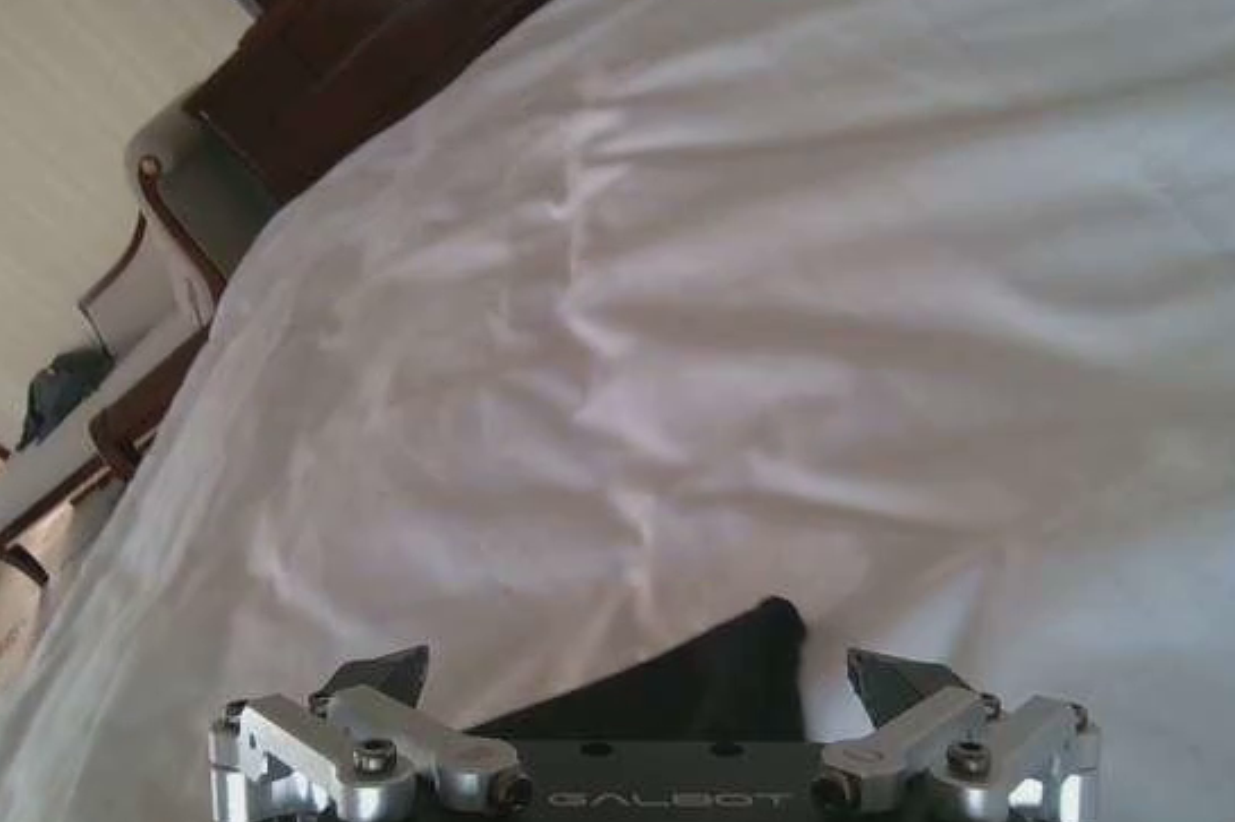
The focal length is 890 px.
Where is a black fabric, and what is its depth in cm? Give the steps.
Pixel: (75, 374)
Edge pixels: (25, 420), (100, 349)
Span in pixels = sqrt((100 - 25)^2 + (420 - 349)^2) = 103 px
Real span: about 41.2 cm
Depth = focal length * real span / span in pixels = 890 * 41.2 / 103 = 356.0 cm
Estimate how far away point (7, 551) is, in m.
3.557
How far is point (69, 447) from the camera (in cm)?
326.1
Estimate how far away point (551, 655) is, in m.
0.381
